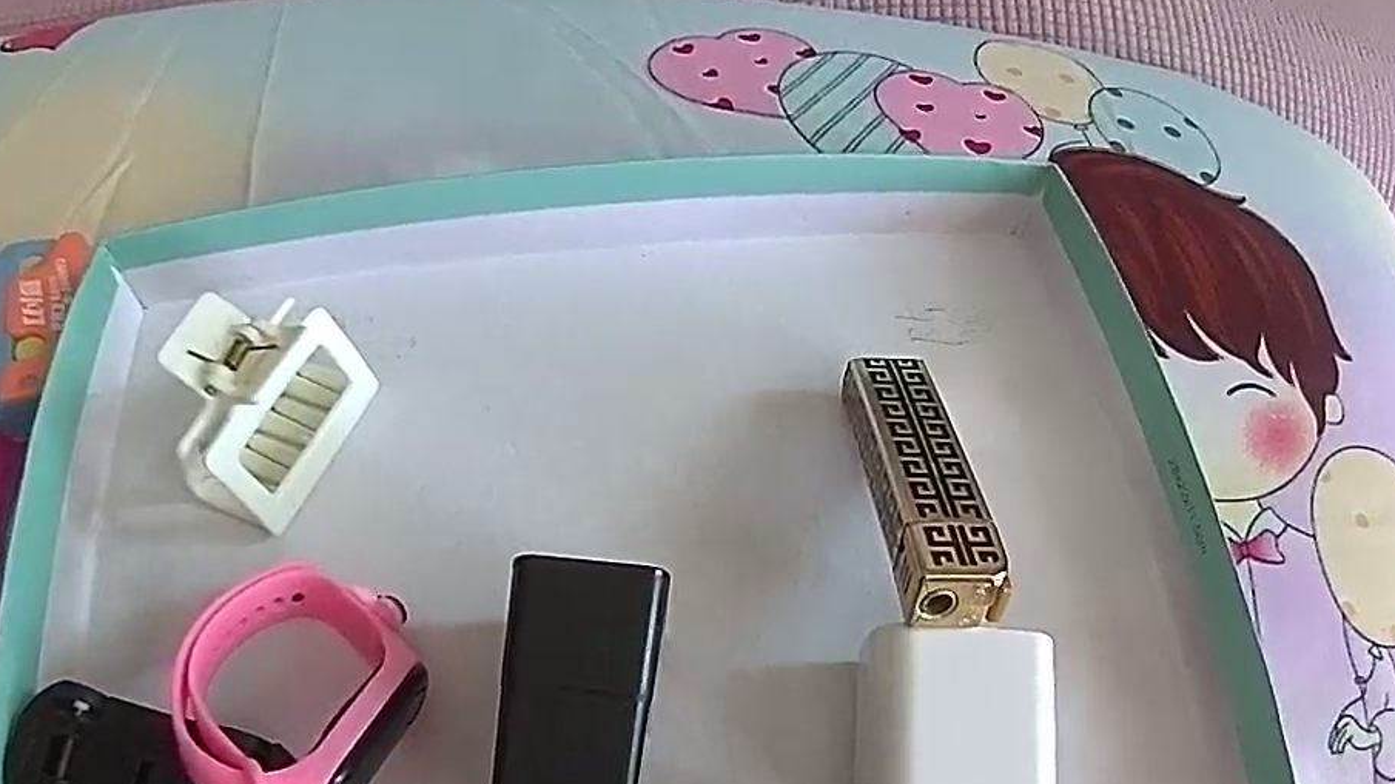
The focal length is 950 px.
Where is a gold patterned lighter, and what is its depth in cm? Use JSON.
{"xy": [936, 492], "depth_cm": 19.4}
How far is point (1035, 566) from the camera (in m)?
0.220
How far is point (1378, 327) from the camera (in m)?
0.254
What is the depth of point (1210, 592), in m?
0.198
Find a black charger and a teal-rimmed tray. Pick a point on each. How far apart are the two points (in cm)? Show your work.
Black charger: pixel (578, 692), depth: about 17.2 cm
Teal-rimmed tray: pixel (1118, 304), depth: about 23.0 cm
Gap across the image: about 17.4 cm
Depth gap = 23.0 - 17.2 = 5.8 cm
Straight-line distance = sqrt(gap across the image^2 + depth gap^2) = sqrt(17.4^2 + 5.8^2) = 18.3 cm
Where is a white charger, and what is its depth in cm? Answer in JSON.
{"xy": [948, 724], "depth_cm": 17.8}
